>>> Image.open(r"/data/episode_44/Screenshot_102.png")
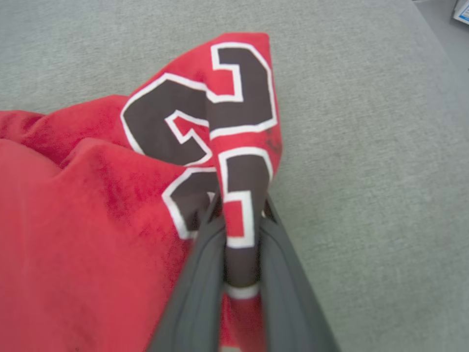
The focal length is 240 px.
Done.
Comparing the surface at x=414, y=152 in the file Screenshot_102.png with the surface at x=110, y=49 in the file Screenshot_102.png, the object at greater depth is the surface at x=110, y=49 in the file Screenshot_102.png.
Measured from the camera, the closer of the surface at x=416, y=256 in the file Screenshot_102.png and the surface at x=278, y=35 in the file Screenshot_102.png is the surface at x=416, y=256 in the file Screenshot_102.png.
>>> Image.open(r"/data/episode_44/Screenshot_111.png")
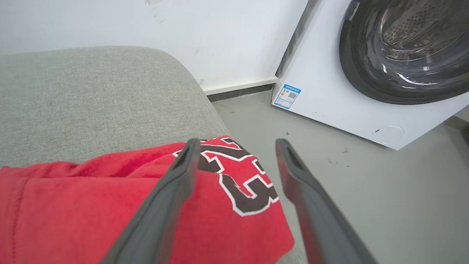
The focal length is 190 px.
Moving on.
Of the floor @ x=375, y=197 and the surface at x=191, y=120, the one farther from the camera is the floor @ x=375, y=197.
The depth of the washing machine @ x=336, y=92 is 75.6 centimetres.
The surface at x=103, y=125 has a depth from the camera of 20.4 centimetres.
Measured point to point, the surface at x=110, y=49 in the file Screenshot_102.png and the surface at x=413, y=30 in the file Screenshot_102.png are 24.7 centimetres apart.
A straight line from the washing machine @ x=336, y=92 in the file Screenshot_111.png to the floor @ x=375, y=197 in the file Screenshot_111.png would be 44.2 centimetres long.
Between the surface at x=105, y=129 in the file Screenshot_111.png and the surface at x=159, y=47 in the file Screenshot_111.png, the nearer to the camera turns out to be the surface at x=105, y=129 in the file Screenshot_111.png.
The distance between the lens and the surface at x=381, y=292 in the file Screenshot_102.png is 13.4 centimetres.
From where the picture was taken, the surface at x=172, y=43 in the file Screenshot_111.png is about 54.2 centimetres away.
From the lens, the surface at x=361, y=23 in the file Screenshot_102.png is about 18.8 centimetres away.
